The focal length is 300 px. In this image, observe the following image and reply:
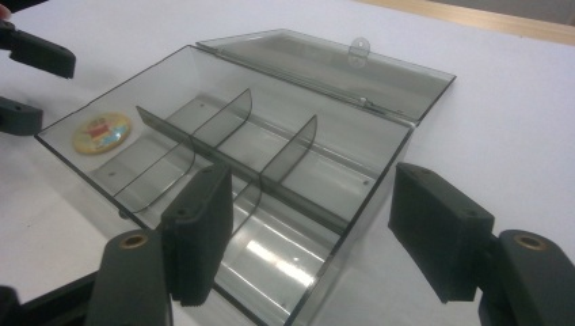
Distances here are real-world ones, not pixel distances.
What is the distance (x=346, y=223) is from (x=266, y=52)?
220 millimetres

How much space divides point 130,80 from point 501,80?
0.295m

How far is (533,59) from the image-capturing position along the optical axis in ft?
0.874

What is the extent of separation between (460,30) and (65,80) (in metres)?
0.408

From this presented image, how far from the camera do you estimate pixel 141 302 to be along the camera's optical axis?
0.146 feet

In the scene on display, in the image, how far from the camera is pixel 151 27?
35.8 centimetres

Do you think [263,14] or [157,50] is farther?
[263,14]

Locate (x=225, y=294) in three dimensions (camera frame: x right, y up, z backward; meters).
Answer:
(-0.022, -0.048, -0.107)

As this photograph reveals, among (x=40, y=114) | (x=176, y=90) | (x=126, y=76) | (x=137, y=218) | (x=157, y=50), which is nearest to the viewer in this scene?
(x=137, y=218)

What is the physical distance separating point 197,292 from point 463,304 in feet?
0.446

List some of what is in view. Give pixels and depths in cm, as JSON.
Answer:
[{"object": "box", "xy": [271, 169], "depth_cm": 17.2}]

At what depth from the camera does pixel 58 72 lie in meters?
0.243

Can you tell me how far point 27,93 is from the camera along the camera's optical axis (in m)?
0.283

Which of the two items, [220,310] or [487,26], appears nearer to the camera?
[220,310]

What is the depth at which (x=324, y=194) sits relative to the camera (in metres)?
0.184

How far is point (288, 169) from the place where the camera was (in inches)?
7.51

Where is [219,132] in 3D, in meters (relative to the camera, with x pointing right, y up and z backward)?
(-0.049, 0.022, -0.211)

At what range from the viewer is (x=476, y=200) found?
17.7 cm
